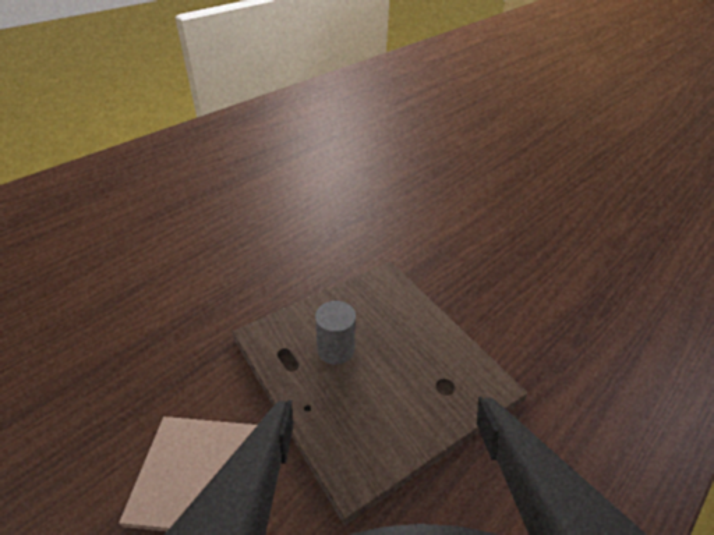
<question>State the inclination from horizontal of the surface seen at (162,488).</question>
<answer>About 0 deg.</answer>
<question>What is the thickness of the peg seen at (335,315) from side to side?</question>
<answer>About 2 cm.</answer>
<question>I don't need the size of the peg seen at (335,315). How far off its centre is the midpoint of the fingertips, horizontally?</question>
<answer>About 8 cm.</answer>
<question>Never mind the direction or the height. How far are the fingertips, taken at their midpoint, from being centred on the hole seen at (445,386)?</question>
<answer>About 7 cm.</answer>
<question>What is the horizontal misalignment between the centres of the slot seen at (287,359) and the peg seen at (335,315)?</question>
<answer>About 3 cm.</answer>
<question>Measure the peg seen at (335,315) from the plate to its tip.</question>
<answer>About 3 cm.</answer>
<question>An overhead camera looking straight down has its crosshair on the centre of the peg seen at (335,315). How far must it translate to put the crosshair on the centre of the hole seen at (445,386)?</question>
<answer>About 7 cm.</answer>
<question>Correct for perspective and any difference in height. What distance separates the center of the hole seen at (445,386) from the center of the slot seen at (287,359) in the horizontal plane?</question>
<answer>About 9 cm.</answer>
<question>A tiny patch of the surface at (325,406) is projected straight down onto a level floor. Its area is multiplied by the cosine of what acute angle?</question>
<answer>About 0 deg.</answer>
